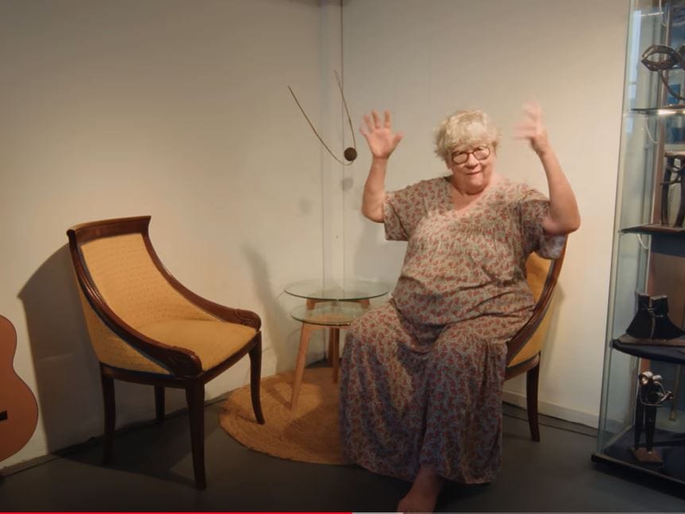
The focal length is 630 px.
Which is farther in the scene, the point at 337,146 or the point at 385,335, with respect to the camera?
the point at 337,146

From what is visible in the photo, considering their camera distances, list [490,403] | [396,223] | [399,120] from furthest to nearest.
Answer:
1. [399,120]
2. [396,223]
3. [490,403]

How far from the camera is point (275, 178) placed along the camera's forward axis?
10.8ft

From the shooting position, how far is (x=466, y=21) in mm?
2946

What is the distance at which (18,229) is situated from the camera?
2.37 meters

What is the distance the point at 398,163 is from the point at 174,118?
1.16 m

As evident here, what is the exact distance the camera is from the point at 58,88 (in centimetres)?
244

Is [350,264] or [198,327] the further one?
[350,264]

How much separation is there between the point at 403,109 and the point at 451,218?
1.04m

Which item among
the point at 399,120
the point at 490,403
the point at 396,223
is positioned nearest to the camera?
the point at 490,403

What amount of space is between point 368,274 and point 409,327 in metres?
1.22

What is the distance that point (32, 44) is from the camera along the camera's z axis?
234 cm

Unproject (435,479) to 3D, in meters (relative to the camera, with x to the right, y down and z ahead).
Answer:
(0.32, 0.75, 2.15)

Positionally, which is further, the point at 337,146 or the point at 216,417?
the point at 337,146

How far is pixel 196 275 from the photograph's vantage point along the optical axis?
9.80ft

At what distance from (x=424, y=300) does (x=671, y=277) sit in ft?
2.80

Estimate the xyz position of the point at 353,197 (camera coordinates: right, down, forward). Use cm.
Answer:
(6, -33, 356)

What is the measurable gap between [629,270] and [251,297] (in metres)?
1.81

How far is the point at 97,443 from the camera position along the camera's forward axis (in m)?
2.62

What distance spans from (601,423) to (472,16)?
6.09 ft

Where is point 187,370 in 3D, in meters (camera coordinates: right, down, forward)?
(-0.53, 0.39, 2.16)

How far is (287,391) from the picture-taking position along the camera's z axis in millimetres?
3176

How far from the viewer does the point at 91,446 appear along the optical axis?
2585mm
